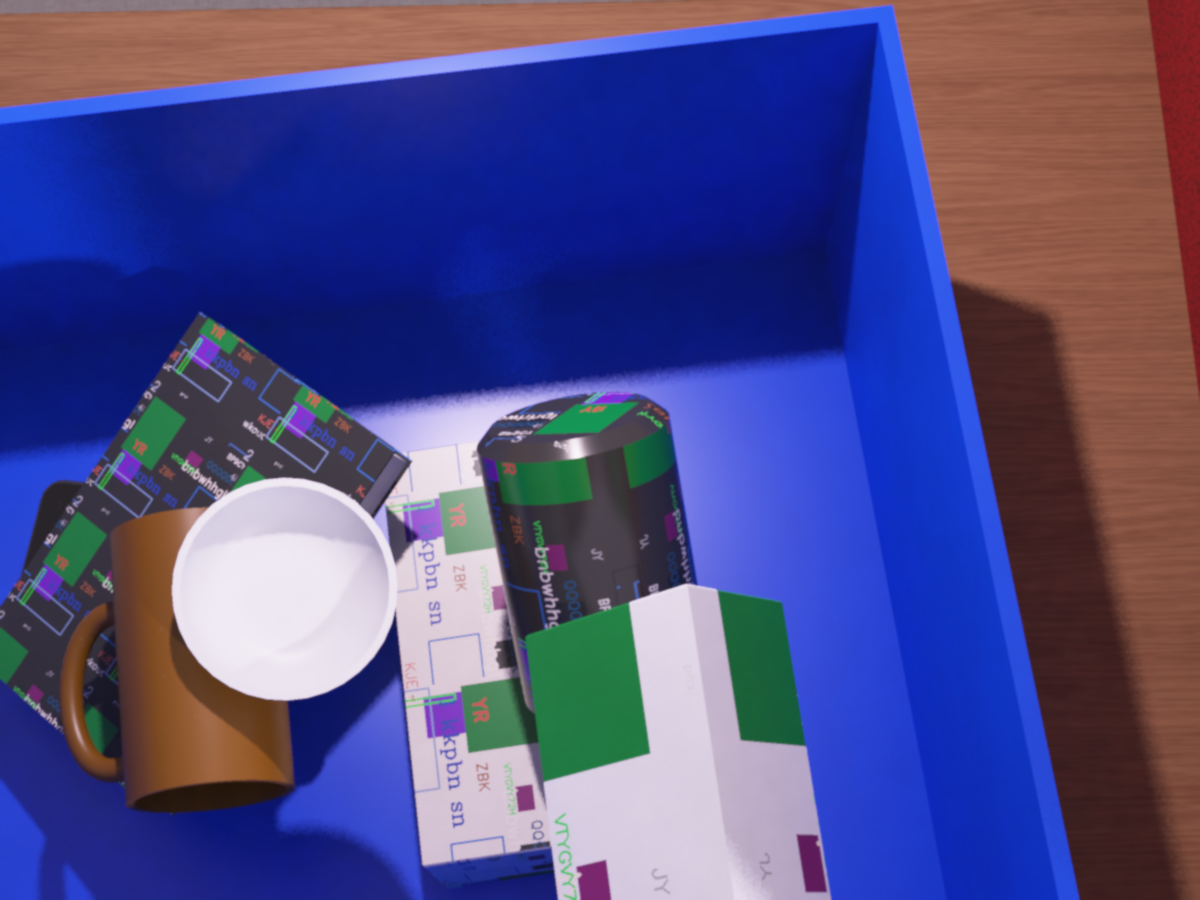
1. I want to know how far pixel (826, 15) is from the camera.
34.6 inches
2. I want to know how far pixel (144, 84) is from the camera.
44.0 inches
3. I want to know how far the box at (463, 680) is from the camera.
36.8 inches
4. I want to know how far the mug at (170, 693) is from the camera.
33.1 inches
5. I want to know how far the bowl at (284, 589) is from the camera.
33.8 inches
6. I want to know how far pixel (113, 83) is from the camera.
44.0 inches
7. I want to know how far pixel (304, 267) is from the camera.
40.2 inches
